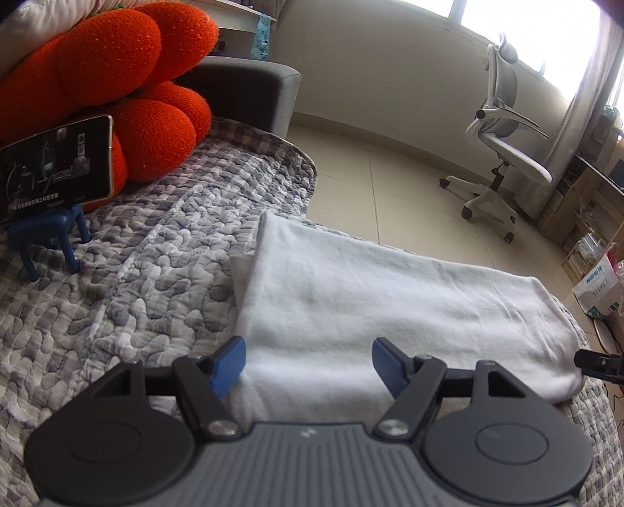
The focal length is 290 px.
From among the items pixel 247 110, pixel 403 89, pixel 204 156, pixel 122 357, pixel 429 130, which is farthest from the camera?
pixel 429 130

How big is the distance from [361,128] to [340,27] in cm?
74.2

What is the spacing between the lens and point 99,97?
21.2 cm

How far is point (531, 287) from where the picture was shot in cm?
29.8

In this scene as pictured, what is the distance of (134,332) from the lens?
174 millimetres

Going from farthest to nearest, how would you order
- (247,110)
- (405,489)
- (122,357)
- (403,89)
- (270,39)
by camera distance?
(403,89)
(270,39)
(247,110)
(122,357)
(405,489)

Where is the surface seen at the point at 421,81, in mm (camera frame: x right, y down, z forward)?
(745, -1277, 1505)

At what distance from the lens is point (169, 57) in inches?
9.55

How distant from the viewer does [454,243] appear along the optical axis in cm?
118.5

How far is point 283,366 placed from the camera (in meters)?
0.159

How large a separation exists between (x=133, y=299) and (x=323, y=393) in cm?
15.1

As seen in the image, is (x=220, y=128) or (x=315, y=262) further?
(x=220, y=128)

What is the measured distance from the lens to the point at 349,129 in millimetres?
1813

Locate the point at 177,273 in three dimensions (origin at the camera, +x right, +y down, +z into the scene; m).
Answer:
(-0.103, -0.002, 0.215)

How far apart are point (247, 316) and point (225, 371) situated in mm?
61

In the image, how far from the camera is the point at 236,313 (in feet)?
0.665

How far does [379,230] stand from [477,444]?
3.629ft

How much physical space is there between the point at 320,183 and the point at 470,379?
1275 millimetres

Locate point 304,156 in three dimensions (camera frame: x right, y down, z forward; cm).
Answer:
(-0.7, -21.8, 50.7)

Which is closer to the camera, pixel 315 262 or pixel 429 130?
pixel 315 262

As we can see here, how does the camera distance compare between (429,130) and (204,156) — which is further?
(429,130)

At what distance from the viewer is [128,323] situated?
6.96 inches

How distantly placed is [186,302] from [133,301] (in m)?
0.043
